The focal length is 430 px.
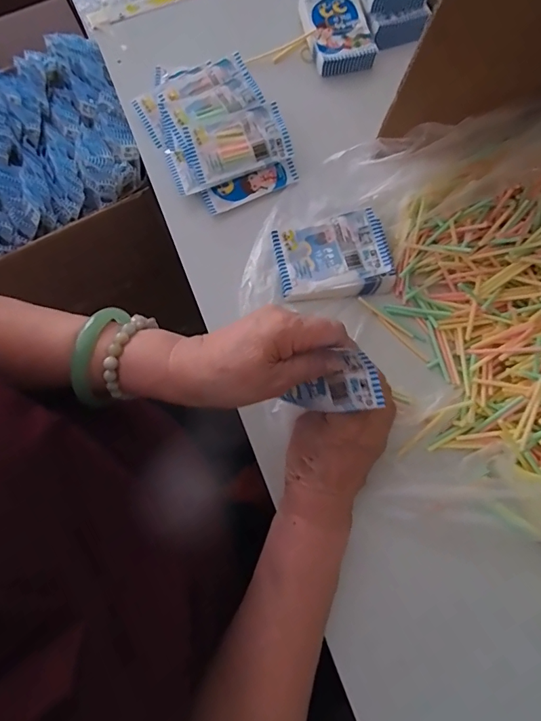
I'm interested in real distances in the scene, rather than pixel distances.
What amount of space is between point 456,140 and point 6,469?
416 millimetres

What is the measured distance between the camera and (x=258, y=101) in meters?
0.422

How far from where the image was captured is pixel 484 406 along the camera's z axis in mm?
393

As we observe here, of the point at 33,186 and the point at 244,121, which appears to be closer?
the point at 244,121

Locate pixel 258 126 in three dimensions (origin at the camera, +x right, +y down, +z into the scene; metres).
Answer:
(-0.013, -0.249, 0.422)

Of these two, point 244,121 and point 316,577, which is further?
point 244,121

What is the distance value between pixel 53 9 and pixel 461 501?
39.70 inches

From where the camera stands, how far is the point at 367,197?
41.2 cm

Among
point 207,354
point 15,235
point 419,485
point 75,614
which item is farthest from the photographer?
point 15,235

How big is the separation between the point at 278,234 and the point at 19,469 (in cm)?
29.4

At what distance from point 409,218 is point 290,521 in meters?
0.306

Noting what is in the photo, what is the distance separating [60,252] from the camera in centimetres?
56.2

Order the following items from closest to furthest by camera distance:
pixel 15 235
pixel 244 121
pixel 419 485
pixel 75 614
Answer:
pixel 75 614, pixel 419 485, pixel 244 121, pixel 15 235

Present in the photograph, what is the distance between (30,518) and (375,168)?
0.386 m

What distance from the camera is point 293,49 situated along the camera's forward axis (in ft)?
1.559

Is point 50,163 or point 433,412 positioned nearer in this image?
point 433,412

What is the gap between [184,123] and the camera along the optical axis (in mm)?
424

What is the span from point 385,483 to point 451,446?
0.070 m

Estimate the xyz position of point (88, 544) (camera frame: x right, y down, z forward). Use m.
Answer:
(-0.098, 0.097, 0.243)

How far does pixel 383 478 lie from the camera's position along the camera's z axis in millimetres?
390

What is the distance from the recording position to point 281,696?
1.074 feet

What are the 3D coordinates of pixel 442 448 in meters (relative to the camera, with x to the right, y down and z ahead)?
(0.153, 0.076, 0.396)

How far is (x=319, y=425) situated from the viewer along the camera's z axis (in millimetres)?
345
